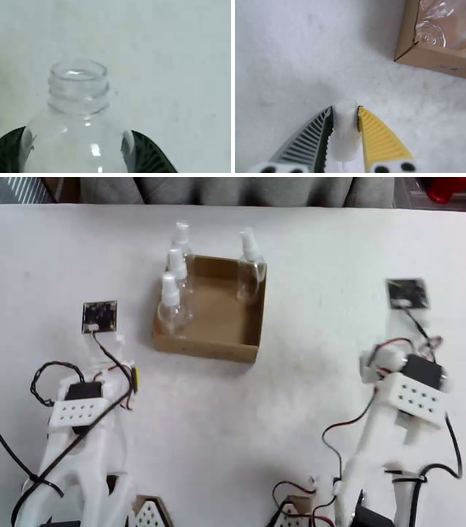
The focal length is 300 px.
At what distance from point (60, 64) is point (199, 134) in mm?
121

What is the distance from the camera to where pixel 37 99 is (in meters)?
0.213

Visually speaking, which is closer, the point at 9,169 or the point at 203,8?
the point at 9,169

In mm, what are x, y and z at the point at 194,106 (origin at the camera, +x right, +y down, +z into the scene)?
(62, 16, 242)

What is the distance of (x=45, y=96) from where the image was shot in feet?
0.703

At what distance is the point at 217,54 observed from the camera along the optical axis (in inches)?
9.84

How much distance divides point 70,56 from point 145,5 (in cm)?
7.0

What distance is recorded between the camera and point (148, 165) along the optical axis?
0.370 ft

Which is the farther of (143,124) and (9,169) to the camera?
(143,124)

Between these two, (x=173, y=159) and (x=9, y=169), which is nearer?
(x=9, y=169)

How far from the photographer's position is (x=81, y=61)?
0.222 metres

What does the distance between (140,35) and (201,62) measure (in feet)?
0.176

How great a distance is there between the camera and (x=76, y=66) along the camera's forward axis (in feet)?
0.724

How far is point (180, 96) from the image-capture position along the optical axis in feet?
0.787

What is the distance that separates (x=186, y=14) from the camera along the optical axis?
246 millimetres

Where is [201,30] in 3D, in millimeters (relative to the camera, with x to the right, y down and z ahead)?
(67, -43, 248)

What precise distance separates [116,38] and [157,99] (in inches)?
2.22

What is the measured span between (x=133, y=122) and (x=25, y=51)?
9.6 centimetres

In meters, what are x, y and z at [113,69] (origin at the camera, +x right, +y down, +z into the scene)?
(-0.001, -0.013, 0.229)

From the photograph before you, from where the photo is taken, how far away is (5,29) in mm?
211

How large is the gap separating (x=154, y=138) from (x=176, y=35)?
8.2 cm
